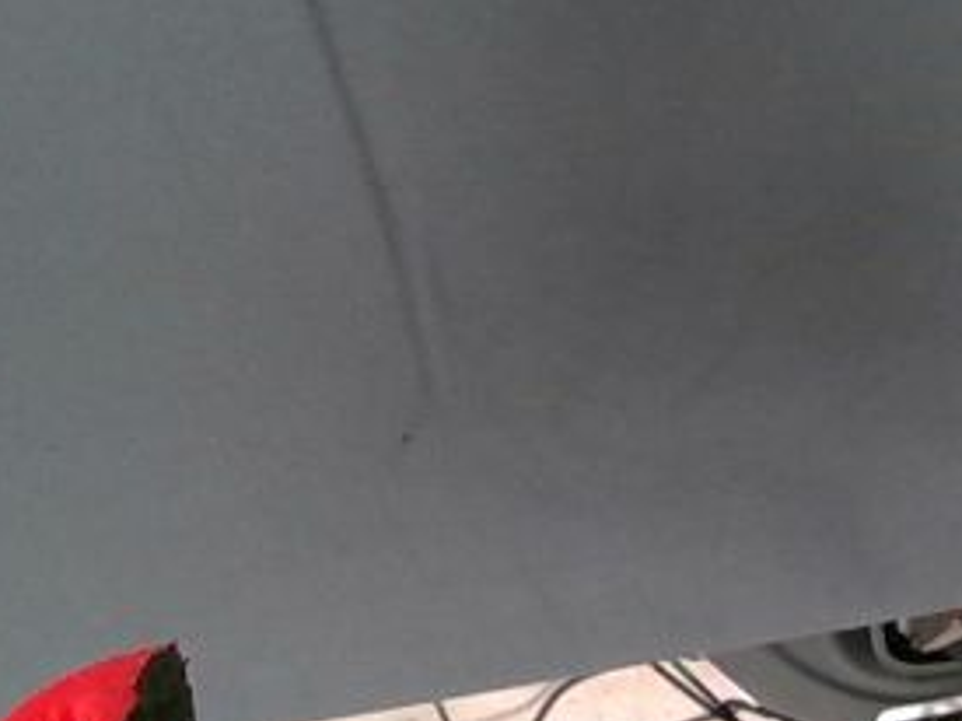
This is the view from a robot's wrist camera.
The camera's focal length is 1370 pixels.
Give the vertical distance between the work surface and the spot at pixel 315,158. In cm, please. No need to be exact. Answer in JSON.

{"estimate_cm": 0}

